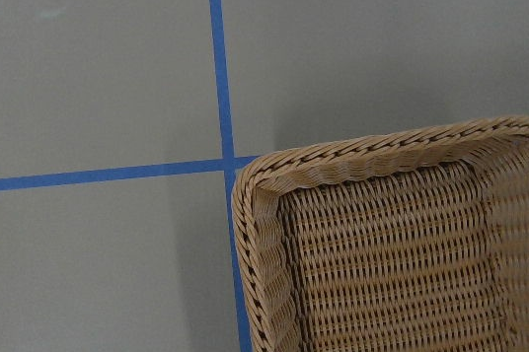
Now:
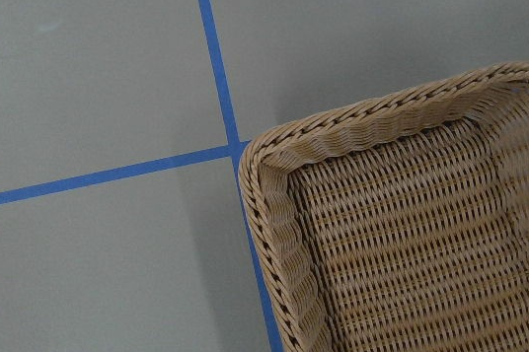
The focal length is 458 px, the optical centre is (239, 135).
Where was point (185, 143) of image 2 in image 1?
[178, 151]
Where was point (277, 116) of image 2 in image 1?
[276, 137]
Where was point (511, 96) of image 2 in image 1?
[511, 147]
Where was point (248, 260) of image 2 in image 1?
[229, 277]
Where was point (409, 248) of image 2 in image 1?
[390, 283]
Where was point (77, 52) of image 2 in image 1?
[77, 44]
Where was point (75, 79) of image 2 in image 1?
[72, 72]
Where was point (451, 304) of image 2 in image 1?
[424, 341]
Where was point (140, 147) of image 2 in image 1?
[132, 150]
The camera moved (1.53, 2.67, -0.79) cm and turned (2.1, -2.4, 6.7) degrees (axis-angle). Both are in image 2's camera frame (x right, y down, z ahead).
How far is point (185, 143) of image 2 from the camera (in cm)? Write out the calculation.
Match in image 1: (178, 151)
Lens distortion: small
Corrected for the turn = (178, 151) rotated by (-2.1, 2.4, -6.7) degrees = (201, 174)
Shift in y = 174 − 143 = 31 px
Pixels from centre = 174 − 135 = 39 px
Depth = (focal length × move down − pixels from centre × move ahead) / shift = (458 × 2.67 − 39 × (-0.79)) / 31 = (1222.86 − (-30.81)) / 31 = 1253.67 / 31 = 40.4 cm
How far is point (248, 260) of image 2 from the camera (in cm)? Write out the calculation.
Match in image 1: (229, 277)
Lens distortion: small
Corrected for the turn = (229, 277) rotated by (-2.1, 2.4, -6.7) degrees = (266, 295)
Shift in y = 295 − 260 = 35 px
Pixels from centre = 295 − 135 = 160 px
Depth = (focal length × move down − pixels from centre × move ahead) / shift = (458 × 2.67 − 160 × (-0.79)) / 35 = (1222.86 − (-126.4)) / 35 = 1349.26 / 35 = 38.6 cm
